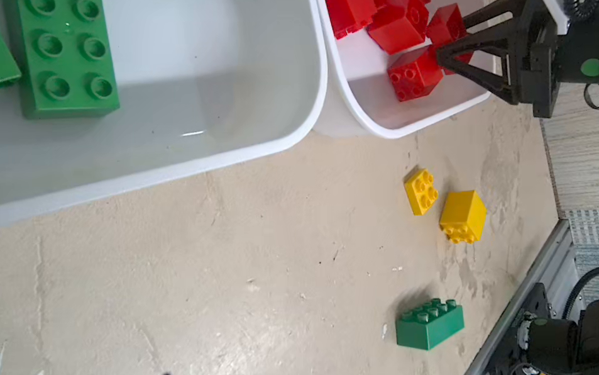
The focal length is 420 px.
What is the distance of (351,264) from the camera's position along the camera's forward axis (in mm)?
331

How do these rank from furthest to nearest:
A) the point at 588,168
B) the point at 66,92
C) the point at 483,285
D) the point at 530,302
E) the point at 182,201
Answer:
the point at 588,168, the point at 530,302, the point at 483,285, the point at 182,201, the point at 66,92

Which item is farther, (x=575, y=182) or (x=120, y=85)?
(x=575, y=182)

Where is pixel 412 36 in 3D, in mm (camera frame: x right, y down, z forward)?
(97, -122, 347)

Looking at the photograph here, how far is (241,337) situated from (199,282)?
0.042 meters

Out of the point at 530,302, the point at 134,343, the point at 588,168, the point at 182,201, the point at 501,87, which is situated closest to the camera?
the point at 134,343

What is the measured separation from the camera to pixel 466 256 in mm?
453

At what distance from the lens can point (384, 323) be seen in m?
0.351

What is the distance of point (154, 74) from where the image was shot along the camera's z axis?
0.240 meters

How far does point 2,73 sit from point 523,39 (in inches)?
11.90

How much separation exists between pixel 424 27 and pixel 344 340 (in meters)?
0.250

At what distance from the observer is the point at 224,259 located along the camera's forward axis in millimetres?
262

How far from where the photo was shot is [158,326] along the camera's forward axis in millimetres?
235

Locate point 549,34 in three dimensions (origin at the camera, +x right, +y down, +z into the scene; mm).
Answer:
(180, -104, 274)

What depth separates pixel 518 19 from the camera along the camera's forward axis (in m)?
0.294

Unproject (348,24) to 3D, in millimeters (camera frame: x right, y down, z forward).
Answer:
(38, -114, 309)

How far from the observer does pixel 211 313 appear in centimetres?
25.4

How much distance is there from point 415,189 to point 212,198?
0.202 metres

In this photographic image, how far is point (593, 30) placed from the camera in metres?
0.267

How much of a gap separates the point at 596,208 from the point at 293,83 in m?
0.694

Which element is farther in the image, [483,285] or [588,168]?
[588,168]

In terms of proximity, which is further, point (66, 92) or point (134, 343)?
point (134, 343)

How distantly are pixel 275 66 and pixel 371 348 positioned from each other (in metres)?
0.219
